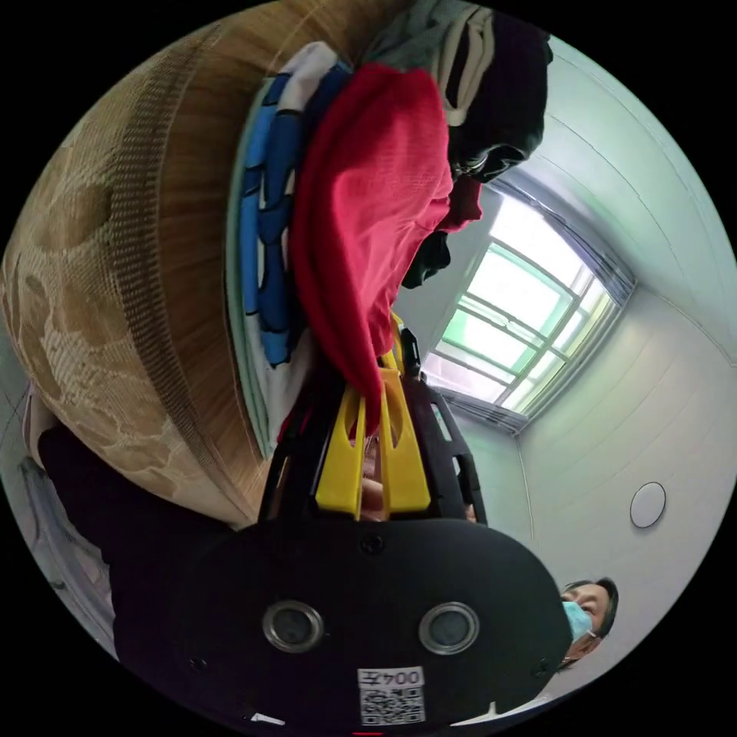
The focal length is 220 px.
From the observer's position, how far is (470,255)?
6.619 ft

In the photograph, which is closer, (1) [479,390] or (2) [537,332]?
(2) [537,332]

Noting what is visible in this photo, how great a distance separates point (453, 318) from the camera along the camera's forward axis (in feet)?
8.43

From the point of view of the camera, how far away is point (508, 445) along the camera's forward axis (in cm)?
302.1

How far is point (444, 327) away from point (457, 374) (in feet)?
2.73

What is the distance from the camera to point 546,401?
2.64m

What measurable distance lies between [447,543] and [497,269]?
2814 mm

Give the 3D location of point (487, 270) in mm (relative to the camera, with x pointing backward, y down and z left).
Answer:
(-2130, -1207, -1350)

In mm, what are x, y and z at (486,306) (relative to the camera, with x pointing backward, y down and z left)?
(-2362, -836, -1420)

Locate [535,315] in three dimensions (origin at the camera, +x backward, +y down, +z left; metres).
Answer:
(-2.258, -0.761, -2.130)

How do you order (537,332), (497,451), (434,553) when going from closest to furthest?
(434,553), (537,332), (497,451)

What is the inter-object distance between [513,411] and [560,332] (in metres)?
1.42

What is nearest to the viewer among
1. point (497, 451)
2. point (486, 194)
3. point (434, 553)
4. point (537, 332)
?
point (434, 553)

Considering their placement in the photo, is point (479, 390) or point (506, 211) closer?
point (506, 211)

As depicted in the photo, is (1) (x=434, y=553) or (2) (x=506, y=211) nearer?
(1) (x=434, y=553)

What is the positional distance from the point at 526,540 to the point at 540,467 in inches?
41.56

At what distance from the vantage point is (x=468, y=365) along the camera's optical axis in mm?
2893

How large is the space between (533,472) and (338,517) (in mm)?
3644

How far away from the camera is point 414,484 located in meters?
0.07

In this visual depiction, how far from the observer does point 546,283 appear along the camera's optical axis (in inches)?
78.39

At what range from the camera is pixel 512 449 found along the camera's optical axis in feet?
9.77

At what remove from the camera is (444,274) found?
2187mm

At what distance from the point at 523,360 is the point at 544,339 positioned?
16.92 inches
